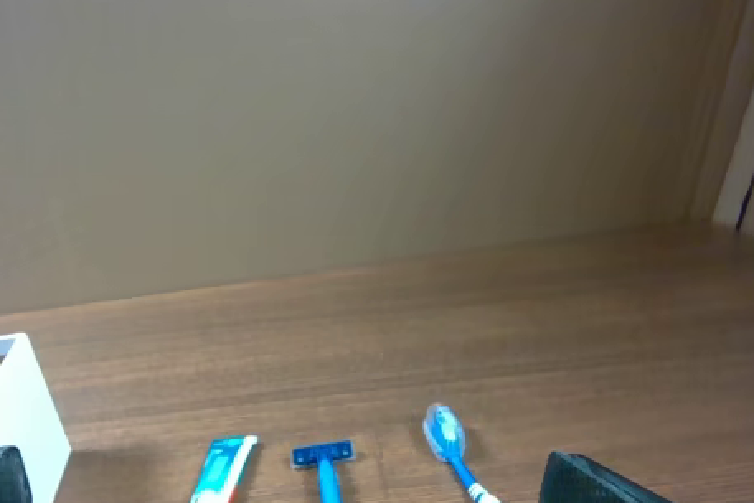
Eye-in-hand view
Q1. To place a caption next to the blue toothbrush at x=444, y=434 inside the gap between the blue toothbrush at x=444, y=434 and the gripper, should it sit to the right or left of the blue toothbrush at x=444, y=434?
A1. left

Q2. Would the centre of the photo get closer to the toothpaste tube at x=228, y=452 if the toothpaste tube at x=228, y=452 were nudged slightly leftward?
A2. no

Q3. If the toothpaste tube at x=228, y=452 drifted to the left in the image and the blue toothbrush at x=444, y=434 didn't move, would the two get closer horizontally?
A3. no

